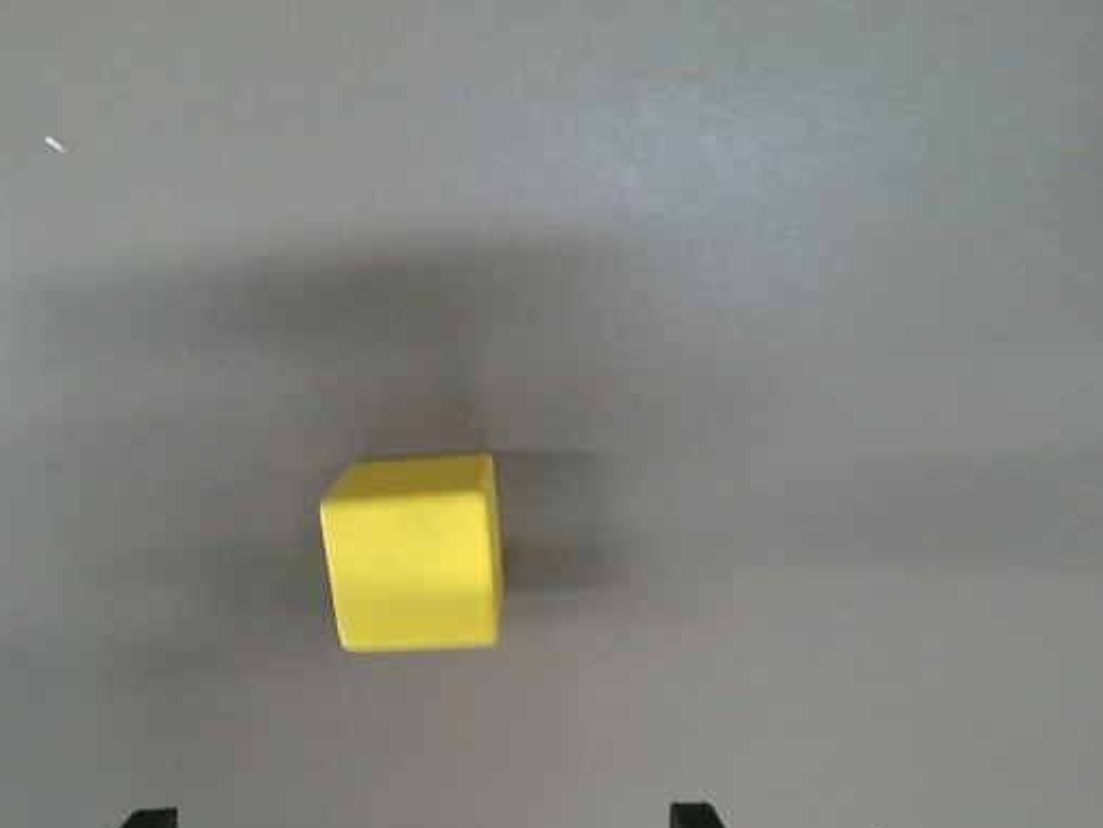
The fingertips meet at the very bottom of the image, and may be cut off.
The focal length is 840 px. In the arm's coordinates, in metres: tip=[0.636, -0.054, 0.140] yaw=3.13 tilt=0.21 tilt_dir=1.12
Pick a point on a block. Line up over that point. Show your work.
Block: at (416, 553)
Where the gripper would land: (468, 621)
Gap right in the image ≈ -0.015 m
Gap up in the image ≈ 0.022 m
Image right, in the arm's axes = (cos(yaw), sin(yaw)) = (cos(3.13), sin(3.13)) = (-1.000, 0.012)
Image up, in the arm's axes = (-sin(yaw), cos(yaw)) = (-0.012, -1.000)
Move = gap right * image right + gap up * image up = -0.015 * (-1.000, 0.012) + 0.022 * (-0.012, -1.000) = (0.015, -0.022) m
Target = tip + move = (0.636, -0.054) + (0.015, -0.022) = (0.651, -0.076) m
Distance to move = sqrt(0.015^2 + (-0.022)^2) = 0.027 m
Lined up already (within 0.02 m)? 0.027 >= 0.02, so no
